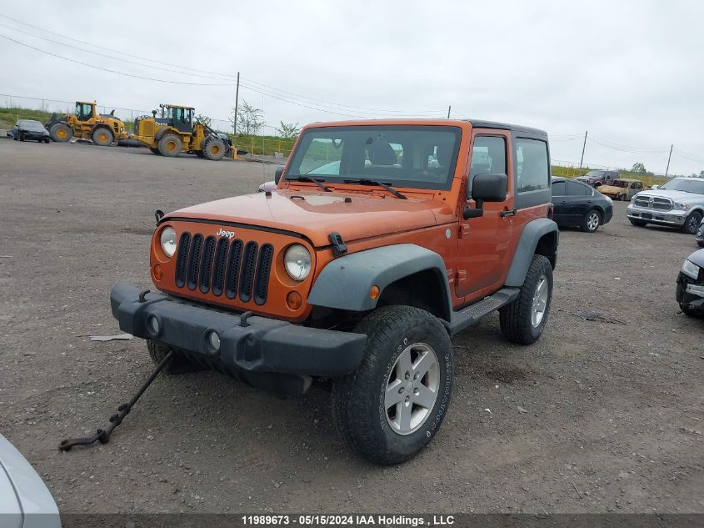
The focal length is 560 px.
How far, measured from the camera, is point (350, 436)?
2.98 m

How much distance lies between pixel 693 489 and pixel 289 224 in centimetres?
270

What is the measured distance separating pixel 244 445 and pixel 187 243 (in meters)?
1.27

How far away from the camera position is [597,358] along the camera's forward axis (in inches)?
202

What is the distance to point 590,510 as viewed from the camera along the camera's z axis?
2.93 metres

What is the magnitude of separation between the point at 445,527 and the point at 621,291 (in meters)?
6.30

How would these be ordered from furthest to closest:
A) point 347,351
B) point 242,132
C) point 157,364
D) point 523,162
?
point 242,132 → point 523,162 → point 157,364 → point 347,351

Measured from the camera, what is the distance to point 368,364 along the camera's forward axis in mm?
2906

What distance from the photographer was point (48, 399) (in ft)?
12.4

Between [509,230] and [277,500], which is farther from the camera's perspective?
[509,230]

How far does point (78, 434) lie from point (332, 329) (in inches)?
67.1

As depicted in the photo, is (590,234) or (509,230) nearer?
(509,230)

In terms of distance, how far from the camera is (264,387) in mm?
2895

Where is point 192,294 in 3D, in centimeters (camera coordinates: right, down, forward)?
(-94, 18, 326)

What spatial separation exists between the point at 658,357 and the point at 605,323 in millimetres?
1057

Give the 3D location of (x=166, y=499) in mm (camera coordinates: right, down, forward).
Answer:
(-952, 1204, 2854)

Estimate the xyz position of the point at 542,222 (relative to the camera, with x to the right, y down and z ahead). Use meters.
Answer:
(1.81, -0.40, 5.29)

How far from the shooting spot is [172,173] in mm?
21672

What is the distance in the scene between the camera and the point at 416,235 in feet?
11.5

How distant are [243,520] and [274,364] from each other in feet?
2.61

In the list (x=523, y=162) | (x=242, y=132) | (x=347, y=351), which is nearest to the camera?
(x=347, y=351)

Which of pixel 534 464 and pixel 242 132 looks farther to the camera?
pixel 242 132

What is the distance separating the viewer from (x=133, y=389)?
4.01m
